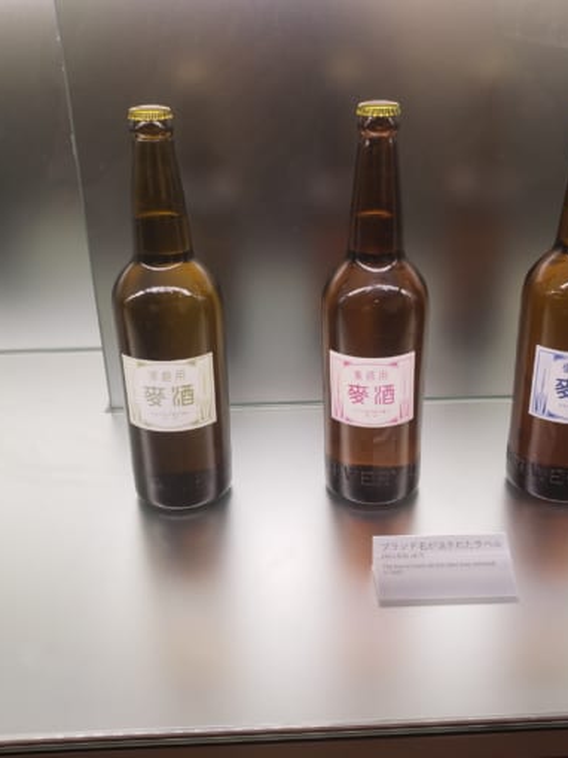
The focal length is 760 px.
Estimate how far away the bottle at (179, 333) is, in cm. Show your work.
Opposite edges: (141, 105), (192, 509)
Actual span ≈ 29.5 cm
Apparent span = √((192 − 141)² + (509 − 105)²) = 407 px
Depth = focal length × actual span / apparent span = 760 × 29.5 / 407 = 55.1 cm
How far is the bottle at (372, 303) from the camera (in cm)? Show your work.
Opposite edges: (375, 99), (372, 507)
Actual span ≈ 29.8 cm
Apparent span = √((375 − 372)² + (507 − 99)²) = 408 px
Depth = focal length × actual span / apparent span = 760 × 29.8 / 408 = 55.5 cm
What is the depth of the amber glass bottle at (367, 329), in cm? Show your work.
Opposite edges: (374, 100), (374, 507)
Actual span ≈ 29.7 cm
Apparent span = 507 − 100 = 407 px
Depth = focal length × actual span / apparent span = 760 × 29.7 / 407 = 55.5 cm
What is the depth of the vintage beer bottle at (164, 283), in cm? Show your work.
Opposite edges: (141, 104), (192, 510)
Actual span ≈ 29.6 cm
Apparent span = √((192 − 141)² + (510 − 104)²) = 409 px
Depth = focal length × actual span / apparent span = 760 × 29.6 / 409 = 55.0 cm
